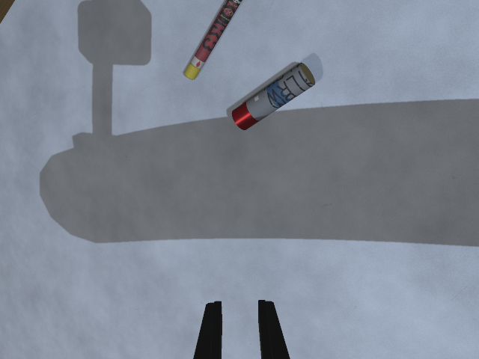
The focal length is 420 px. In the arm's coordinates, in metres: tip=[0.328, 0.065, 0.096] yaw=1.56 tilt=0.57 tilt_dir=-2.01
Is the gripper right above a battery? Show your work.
Battery: at (273, 96)
Where the gripper would land: (366, 197)
Offset right in the picture ≈ -0.063 m
Offset up in the picture ≈ 0.072 m
Picture right, in the arm's axes = (cos(yaw), sin(yaw)) = (cos(1.56), sin(1.56)) = (0.011, 1.000)
Picture up, in the arm's axes = (-sin(yaw), cos(yaw)) = (-1.000, 0.011)
Move = offset right · picture right + offset up · picture up = -0.063 · (0.011, 1.000) + 0.072 · (-1.000, 0.011) = (-0.073, -0.062) m
New position = tip + move = (0.328, 0.065) + (-0.073, -0.062) = (0.255, 0.003) m
Length of the move = √((-0.073)² + (-0.062)²) = 0.096 m
Lined up (within 0.02 m)? 0.096 ≥ 0.02, so no
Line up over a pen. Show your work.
Pen: at (212, 38)
Where the gripper would land: (366, 197)
Offset right in the picture ≈ -0.119 m
Offset up in the picture ≈ 0.119 m
Picture right, in the arm's axes = (cos(yaw), sin(yaw)) = (cos(1.56), sin(1.56)) = (0.011, 1.000)
Picture up, in the arm's axes = (-sin(yaw), cos(yaw)) = (-1.000, 0.011)
Move = offset right · picture right + offset up · picture up = -0.119 · (0.011, 1.000) + 0.119 · (-1.000, 0.011) = (-0.120, -0.118) m
New position = tip + move = (0.328, 0.065) + (-0.120, -0.118) = (0.208, -0.053) m
Length of the move = √((-0.120)² + (-0.118)²) = 0.168 m
Lined up before the move (within 0.02 m)? 0.168 ≥ 0.02, so no
